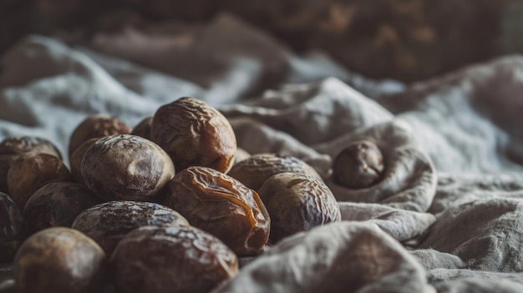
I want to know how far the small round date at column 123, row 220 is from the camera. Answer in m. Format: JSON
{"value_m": 0.294}
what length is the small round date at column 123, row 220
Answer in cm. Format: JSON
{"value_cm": 3.7}
